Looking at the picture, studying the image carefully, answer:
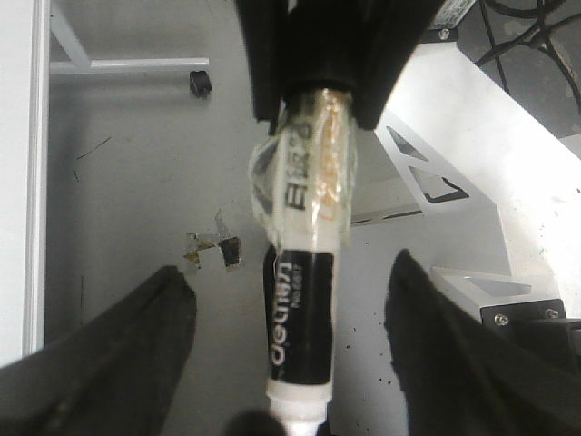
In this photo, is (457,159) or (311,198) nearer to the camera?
(311,198)

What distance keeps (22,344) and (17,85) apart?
216mm

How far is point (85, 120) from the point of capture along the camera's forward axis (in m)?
1.089

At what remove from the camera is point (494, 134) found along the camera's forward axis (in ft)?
1.464

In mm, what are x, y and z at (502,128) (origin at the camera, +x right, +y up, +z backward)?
(211, 69, -449)

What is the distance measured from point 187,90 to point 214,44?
15.2 cm

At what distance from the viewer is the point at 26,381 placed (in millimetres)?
68

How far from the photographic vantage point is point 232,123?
1138 mm

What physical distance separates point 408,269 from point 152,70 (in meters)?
1.060

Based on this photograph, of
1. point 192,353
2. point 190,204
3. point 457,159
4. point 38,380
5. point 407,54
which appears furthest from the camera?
point 190,204

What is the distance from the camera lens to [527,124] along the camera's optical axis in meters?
0.458

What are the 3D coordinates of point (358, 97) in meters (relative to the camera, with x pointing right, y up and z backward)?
(0.016, 0.024, -0.108)

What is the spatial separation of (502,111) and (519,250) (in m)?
0.141

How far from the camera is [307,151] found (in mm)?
106

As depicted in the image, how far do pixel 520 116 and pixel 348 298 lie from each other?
402 millimetres

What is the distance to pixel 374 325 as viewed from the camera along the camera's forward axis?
2.183ft

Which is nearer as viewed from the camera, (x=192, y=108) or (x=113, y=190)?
(x=113, y=190)

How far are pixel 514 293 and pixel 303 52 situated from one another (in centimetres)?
39.4

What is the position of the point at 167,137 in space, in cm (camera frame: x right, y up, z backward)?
(-30.7, 14.9, -110.7)

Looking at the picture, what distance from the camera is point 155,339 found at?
96mm

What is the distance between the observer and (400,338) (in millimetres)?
106

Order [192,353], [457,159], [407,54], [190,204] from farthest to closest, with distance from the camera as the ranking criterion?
[190,204], [192,353], [457,159], [407,54]

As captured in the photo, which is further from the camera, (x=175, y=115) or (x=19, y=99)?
(x=175, y=115)
